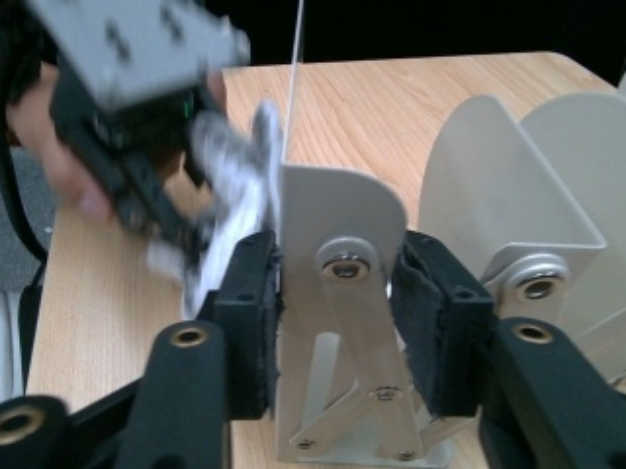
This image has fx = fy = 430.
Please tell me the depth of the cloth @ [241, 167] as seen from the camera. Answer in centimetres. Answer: 19.4 cm
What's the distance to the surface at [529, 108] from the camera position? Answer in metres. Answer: 0.460 m
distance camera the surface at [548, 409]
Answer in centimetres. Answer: 5.3 cm
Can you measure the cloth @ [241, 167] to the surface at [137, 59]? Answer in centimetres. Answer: 6.4 cm
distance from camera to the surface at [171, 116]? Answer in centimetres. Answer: 19.4 cm
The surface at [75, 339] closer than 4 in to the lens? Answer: no
